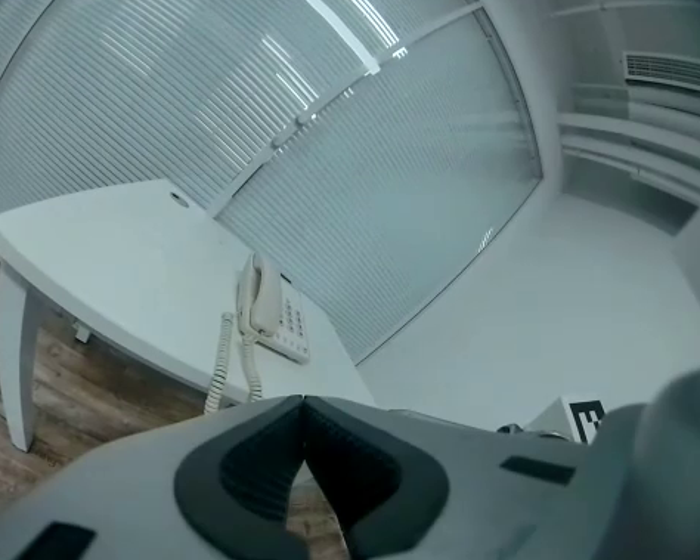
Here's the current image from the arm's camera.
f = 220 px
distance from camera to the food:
No food in this image
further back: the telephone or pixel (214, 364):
The telephone
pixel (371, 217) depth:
93 centimeters
